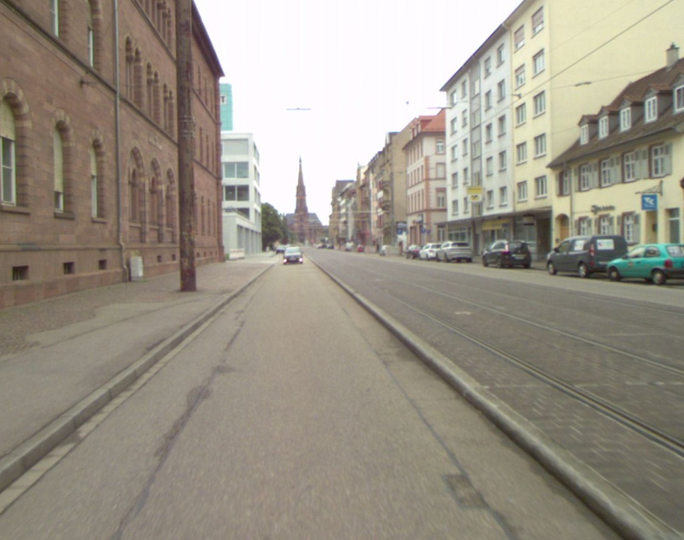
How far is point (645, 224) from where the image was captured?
97.6 feet

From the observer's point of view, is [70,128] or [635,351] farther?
[70,128]

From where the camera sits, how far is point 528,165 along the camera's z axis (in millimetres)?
43662

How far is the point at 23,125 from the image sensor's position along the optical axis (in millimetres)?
14234

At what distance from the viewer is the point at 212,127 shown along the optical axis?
156 feet

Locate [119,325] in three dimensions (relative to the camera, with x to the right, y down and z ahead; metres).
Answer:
(-4.47, 1.09, 11.46)

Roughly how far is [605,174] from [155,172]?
24.0 meters

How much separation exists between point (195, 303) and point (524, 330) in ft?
29.0

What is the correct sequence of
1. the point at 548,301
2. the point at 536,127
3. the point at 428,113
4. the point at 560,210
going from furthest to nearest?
the point at 428,113 > the point at 536,127 > the point at 560,210 > the point at 548,301

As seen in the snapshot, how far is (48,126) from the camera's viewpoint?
1568 cm

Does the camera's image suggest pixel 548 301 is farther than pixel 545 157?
No

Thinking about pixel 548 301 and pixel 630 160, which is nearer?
pixel 548 301

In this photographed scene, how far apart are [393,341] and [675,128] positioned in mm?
22400

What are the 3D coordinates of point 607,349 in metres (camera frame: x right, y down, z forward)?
(3.58, 1.09, 8.62)

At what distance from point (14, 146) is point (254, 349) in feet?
30.7

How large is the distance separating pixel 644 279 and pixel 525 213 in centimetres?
2225

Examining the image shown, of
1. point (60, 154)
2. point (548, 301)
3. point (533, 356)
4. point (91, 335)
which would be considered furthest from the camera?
point (60, 154)

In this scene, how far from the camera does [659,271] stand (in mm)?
21132

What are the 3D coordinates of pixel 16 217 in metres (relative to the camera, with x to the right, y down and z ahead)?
(-7.97, -1.29, 13.73)

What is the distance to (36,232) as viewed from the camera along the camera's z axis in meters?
14.9

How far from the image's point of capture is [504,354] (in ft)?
27.3

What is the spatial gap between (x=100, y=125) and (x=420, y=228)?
6387 centimetres

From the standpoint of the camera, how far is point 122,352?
8731 mm
